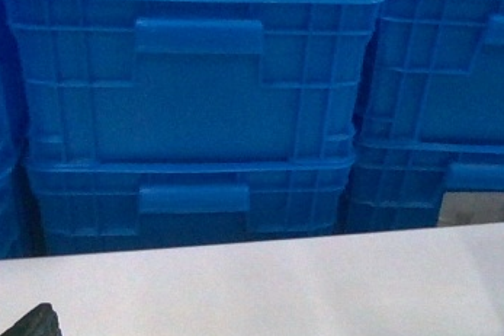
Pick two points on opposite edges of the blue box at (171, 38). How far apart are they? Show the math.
Physical size ~ 29.4 cm
Edge pixels: (17, 42), (370, 34)
Apparent size = sqrt((370 - 17)**2 + (42 - 34)**2) = 353 px
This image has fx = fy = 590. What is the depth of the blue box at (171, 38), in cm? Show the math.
Depth = focal length * physical size / apparent size = 590 * 29.4 / 353 = 49.1 cm
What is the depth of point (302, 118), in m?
0.543
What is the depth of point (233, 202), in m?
0.559
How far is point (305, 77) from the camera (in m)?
0.519
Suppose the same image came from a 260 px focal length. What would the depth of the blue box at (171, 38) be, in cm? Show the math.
Depth = focal length * physical size / apparent size = 260 * 29.4 / 353 = 21.7 cm
